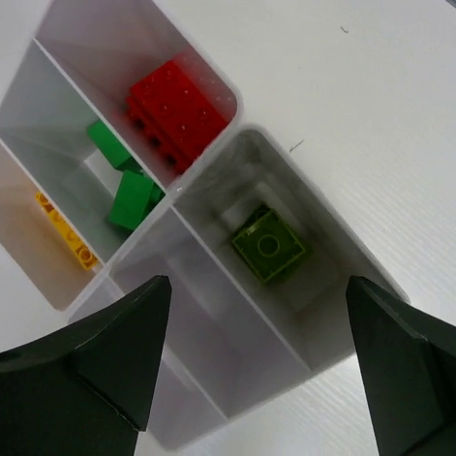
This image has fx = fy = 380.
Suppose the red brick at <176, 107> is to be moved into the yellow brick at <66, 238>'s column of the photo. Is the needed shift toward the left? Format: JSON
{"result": "yes"}
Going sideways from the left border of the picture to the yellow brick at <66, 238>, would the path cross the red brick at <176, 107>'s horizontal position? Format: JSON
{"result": "no"}
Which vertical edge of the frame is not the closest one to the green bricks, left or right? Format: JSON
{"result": "right"}
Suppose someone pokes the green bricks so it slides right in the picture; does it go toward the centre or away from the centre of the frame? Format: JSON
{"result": "toward the centre"}
